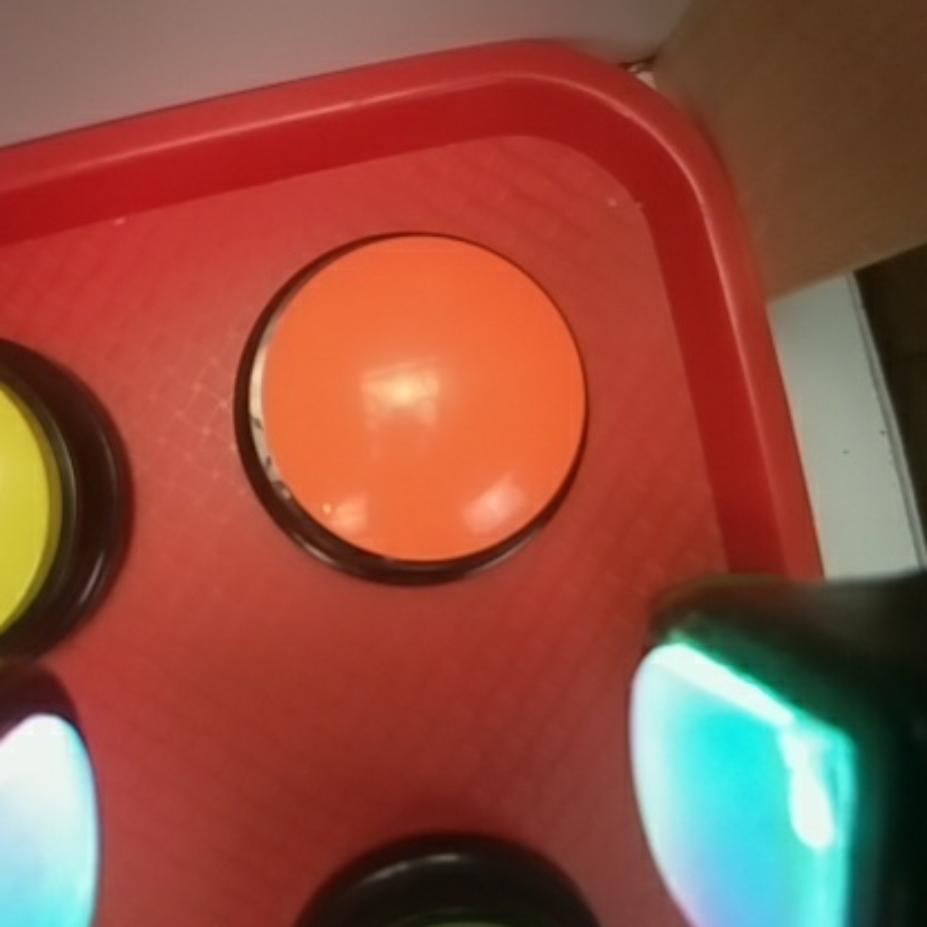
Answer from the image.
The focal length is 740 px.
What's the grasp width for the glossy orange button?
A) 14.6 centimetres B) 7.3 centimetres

B

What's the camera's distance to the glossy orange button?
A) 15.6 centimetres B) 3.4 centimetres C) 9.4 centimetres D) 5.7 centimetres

A

